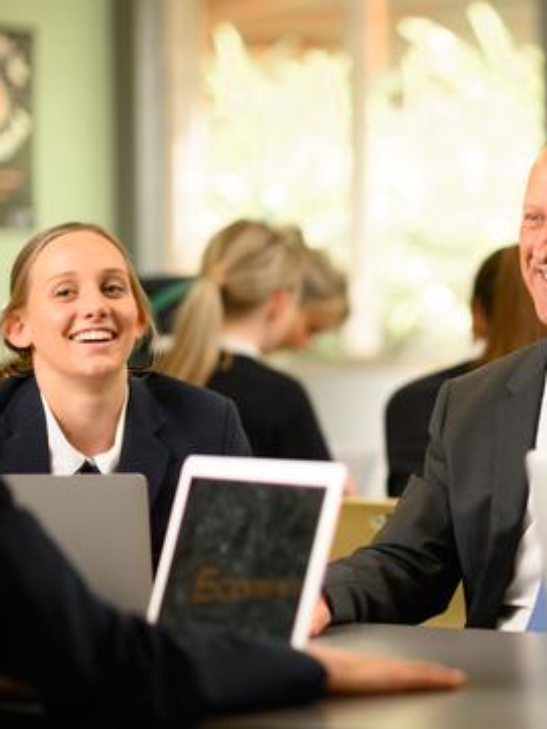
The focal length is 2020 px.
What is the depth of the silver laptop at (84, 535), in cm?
279.3
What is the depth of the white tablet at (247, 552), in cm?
269.1
